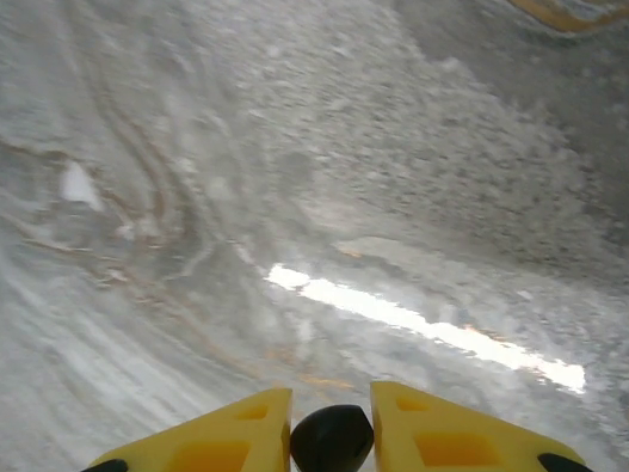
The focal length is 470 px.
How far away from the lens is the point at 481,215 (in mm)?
112

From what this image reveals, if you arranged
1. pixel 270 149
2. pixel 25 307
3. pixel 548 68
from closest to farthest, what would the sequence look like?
1. pixel 548 68
2. pixel 270 149
3. pixel 25 307

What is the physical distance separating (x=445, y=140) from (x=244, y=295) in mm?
85

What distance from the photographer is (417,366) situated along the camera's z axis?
5.32 inches

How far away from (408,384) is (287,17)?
108 mm

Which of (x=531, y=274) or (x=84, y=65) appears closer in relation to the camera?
(x=531, y=274)

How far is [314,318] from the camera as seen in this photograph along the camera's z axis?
0.15 m

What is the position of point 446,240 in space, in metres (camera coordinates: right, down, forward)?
(0.034, 0.001, 0.119)

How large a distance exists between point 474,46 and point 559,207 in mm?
41

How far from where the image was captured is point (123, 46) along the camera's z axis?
14.8cm

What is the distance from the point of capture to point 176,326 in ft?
0.59

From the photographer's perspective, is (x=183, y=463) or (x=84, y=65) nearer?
(x=183, y=463)

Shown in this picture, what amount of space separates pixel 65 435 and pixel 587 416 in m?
0.25

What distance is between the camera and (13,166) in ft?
0.65

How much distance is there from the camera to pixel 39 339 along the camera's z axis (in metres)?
0.23

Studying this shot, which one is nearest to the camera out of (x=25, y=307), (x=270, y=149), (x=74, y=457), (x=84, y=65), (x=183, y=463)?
(x=183, y=463)

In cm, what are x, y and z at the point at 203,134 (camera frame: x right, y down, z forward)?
(-3.4, -3.1, 14.4)

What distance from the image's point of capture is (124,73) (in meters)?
0.15

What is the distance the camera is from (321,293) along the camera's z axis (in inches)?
5.62

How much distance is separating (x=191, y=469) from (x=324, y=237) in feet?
0.25

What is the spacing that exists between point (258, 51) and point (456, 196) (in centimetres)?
6.6

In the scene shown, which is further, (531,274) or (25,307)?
(25,307)

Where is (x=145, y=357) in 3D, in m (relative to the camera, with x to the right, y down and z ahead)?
(-0.071, 0.051, 0.197)
